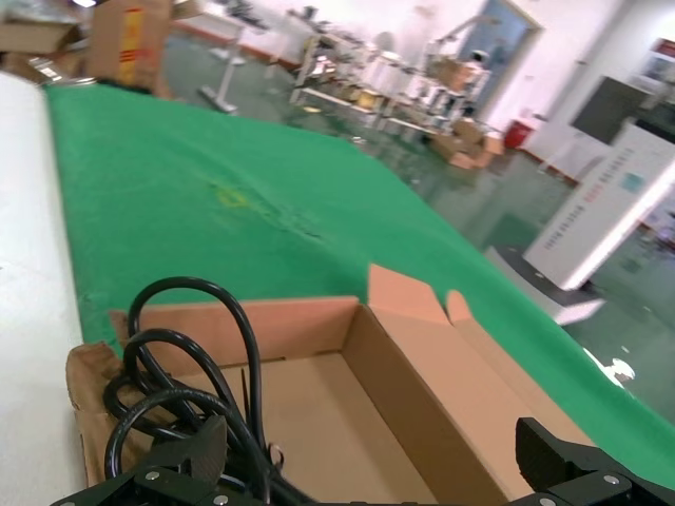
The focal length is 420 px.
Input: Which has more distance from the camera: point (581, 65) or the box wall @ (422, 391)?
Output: point (581, 65)
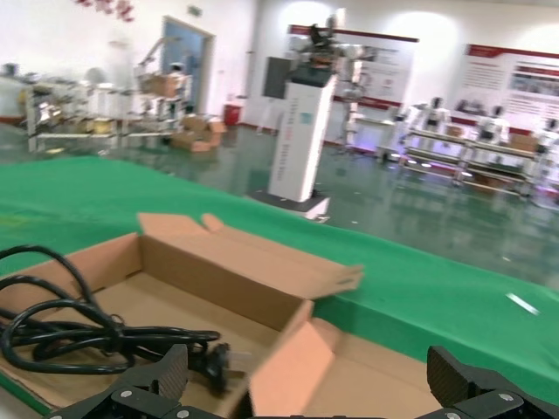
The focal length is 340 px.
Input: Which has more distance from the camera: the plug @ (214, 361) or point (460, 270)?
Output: point (460, 270)
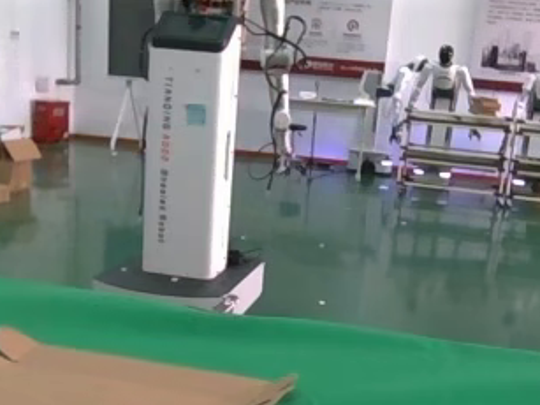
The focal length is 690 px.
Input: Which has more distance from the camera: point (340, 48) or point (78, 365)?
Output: point (340, 48)
